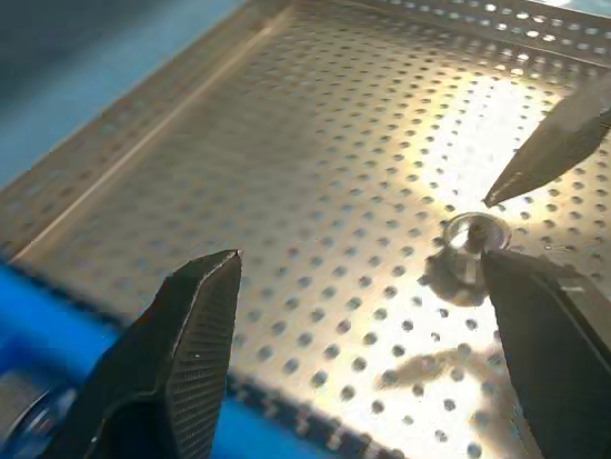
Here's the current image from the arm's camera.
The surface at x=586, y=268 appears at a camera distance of 24 centimeters.
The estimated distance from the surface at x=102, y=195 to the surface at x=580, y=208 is 30 centimeters.
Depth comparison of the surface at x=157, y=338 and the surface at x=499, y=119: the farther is the surface at x=499, y=119.
